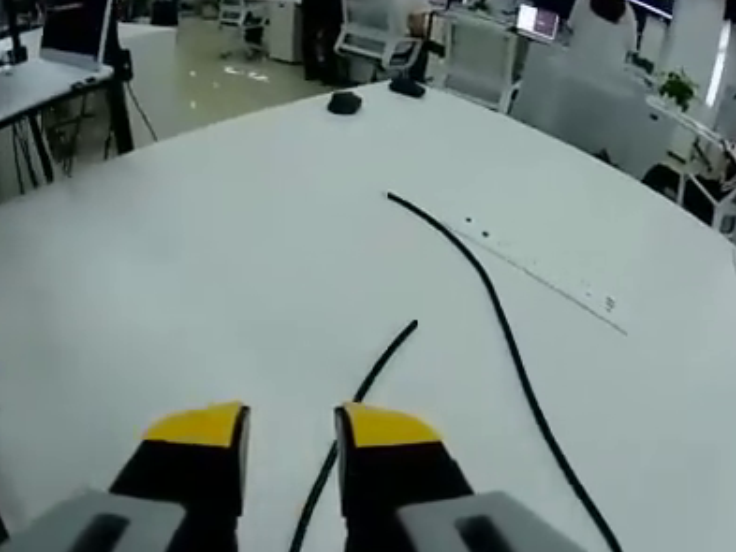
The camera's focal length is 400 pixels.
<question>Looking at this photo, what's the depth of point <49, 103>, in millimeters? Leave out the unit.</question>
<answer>373</answer>
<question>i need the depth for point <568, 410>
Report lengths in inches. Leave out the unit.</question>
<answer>12.9</answer>
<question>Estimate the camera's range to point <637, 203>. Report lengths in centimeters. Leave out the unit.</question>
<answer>71.0</answer>
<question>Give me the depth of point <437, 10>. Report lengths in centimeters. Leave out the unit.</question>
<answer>248.6</answer>
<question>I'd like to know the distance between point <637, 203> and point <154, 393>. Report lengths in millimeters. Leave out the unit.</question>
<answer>911</answer>
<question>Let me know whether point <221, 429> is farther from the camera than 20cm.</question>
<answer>No</answer>
